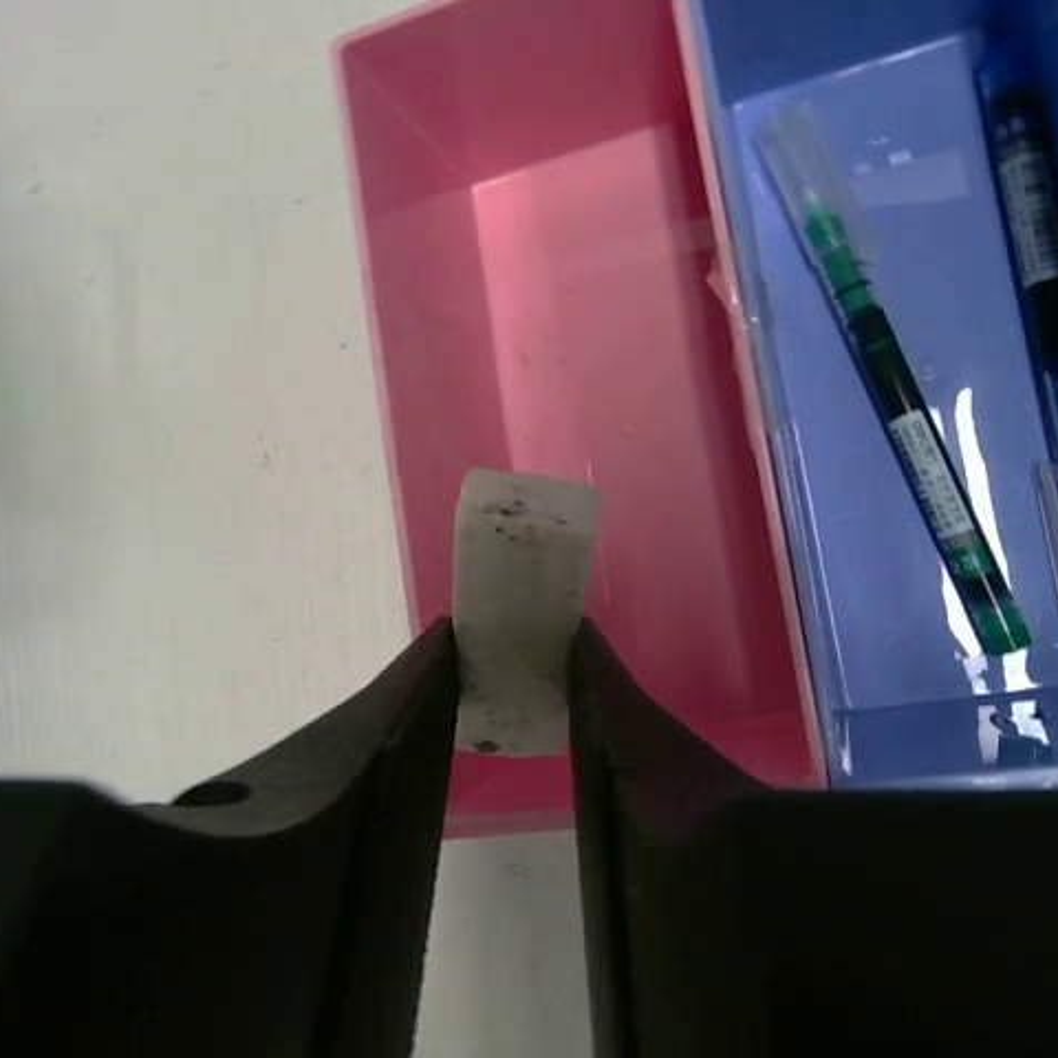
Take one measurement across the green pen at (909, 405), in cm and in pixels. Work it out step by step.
Real span ≈ 14.5 cm
Endpoints: (778, 111), (1018, 648)
Apparent span = √((1018 - 778)² + (648 - 111)²) = 588 px
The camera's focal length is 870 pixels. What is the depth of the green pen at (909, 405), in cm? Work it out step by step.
Distance from the camera = focal length · real span / apparent span = 870 · 14.5 / 588 = 21.5 cm
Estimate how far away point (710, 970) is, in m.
0.046
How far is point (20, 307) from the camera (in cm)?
30.3
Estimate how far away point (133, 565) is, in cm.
28.1
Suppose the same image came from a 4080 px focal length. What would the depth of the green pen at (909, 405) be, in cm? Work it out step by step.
Distance from the camera = focal length · real span / apparent span = 4080 · 14.5 / 588 = 100.6 cm
